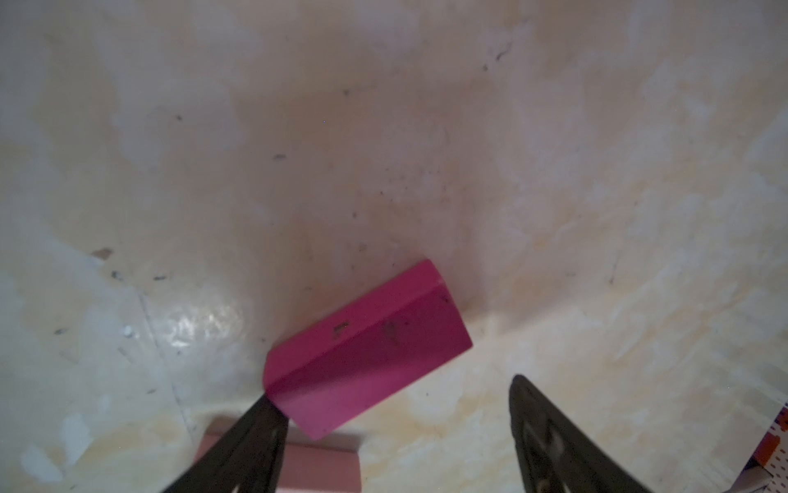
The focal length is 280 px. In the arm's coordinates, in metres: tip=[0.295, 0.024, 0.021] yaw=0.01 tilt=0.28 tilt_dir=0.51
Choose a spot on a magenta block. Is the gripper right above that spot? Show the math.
Magenta block: at (367, 341)
Where the gripper would land: (396, 401)
Offset right in the image ≈ -0.010 m
Offset up in the image ≈ 0.026 m
Image right, in the arm's axes = (cos(yaw), sin(yaw)) = (cos(0.01), sin(0.01)) = (1.000, 0.010)
Image up, in the arm's axes = (-sin(yaw), cos(yaw)) = (-0.010, 1.000)
Move = offset right · image right + offset up · image up = -0.010 · (1.000, 0.010) + 0.026 · (-0.010, 1.000) = (-0.010, 0.026) m
Goal = tip + move = (0.295, 0.024) + (-0.010, 0.026) = (0.285, 0.050) m
Length of the move = √((-0.010)² + 0.026²) = 0.028 m
Lined up (within 0.02 m)? 0.028 ≥ 0.02, so no
